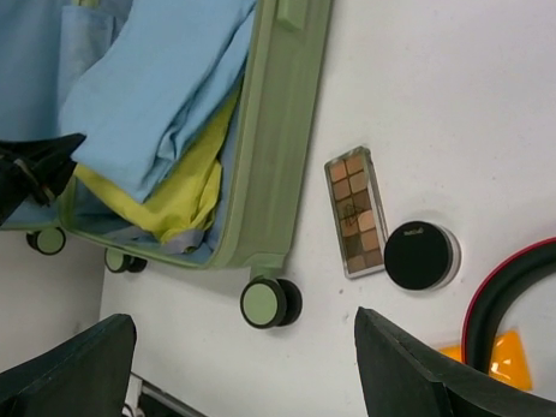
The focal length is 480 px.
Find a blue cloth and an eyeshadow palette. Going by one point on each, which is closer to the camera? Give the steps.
Blue cloth: at (142, 105), depth ≈ 57.4 cm
Eyeshadow palette: at (358, 210), depth ≈ 48.7 cm
Depths: 48.7 < 57.4
Closer to the camera: eyeshadow palette
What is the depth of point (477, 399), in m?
0.076
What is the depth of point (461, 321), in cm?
41.1
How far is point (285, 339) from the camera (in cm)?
55.5
